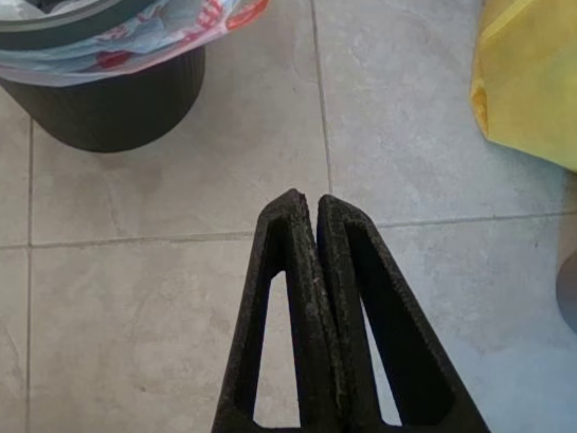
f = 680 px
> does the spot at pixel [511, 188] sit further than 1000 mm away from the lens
No
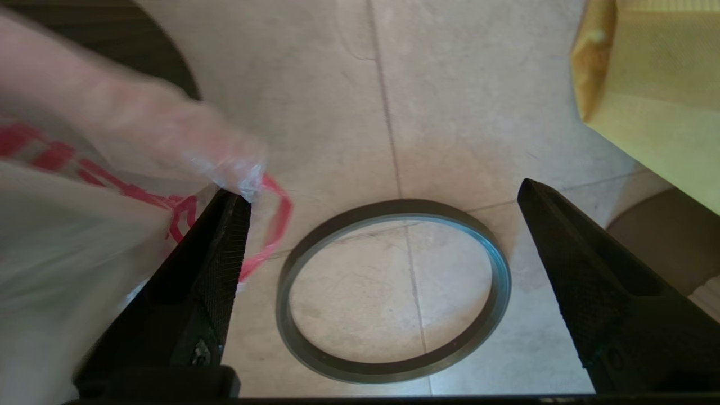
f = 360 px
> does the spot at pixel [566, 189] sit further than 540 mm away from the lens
No
